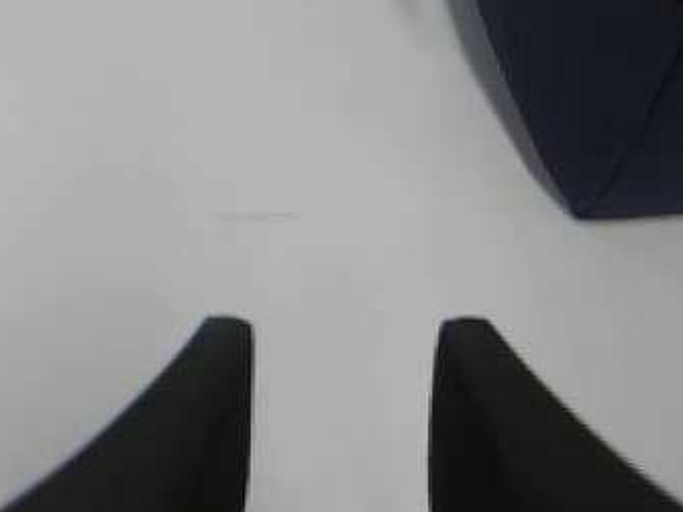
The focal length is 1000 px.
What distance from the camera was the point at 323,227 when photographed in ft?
1.333

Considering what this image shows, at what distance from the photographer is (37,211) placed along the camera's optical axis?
408mm

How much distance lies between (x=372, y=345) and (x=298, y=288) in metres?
0.037

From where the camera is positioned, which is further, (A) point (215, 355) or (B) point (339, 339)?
(B) point (339, 339)

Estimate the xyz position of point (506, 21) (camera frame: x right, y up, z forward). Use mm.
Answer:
(71, 100, 423)

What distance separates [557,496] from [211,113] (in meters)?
0.372

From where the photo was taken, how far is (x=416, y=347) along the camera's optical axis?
37.8 cm

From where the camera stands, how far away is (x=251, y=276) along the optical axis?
39.4 cm

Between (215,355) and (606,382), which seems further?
(606,382)

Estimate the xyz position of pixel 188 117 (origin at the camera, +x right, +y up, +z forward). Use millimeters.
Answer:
(-67, 61, 436)

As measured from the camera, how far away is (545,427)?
0.094 m

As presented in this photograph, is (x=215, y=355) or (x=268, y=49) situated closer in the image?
(x=215, y=355)

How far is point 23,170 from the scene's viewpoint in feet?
1.373

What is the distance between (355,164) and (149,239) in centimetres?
9.2

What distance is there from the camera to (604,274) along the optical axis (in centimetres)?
39.6

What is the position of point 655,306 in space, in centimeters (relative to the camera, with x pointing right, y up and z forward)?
(12.0, -1.9, 38.9)

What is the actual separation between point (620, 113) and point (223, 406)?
0.299m

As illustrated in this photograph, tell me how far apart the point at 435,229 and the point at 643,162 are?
86 mm

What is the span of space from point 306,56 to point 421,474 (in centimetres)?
20.1

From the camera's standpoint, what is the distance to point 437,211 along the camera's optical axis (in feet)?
1.350

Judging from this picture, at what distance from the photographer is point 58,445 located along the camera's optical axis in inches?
14.04
